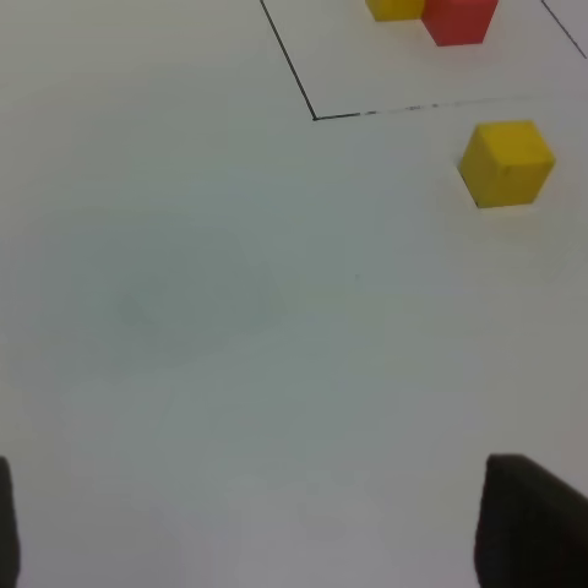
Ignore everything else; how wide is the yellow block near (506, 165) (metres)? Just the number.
0.060
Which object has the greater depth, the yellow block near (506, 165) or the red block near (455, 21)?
red block
